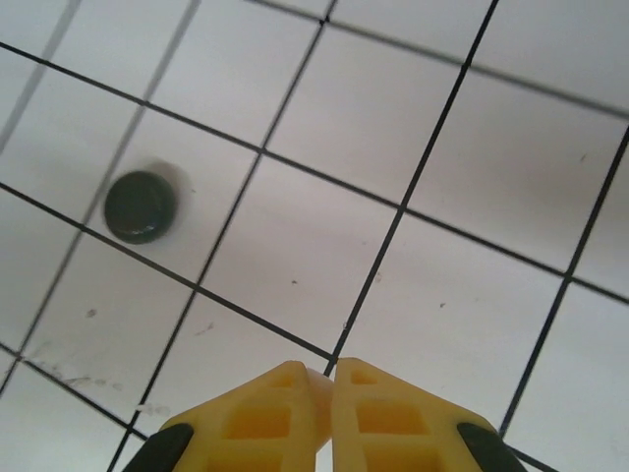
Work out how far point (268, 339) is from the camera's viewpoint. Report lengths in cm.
approximately 24.1 centimetres

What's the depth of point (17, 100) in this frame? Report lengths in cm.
approximately 30.2 centimetres

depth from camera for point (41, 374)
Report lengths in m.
approximately 0.265 metres

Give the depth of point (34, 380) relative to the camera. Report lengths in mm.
approximately 266 millimetres

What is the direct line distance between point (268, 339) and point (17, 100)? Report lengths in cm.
approximately 27.4 centimetres

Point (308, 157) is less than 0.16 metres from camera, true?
nope

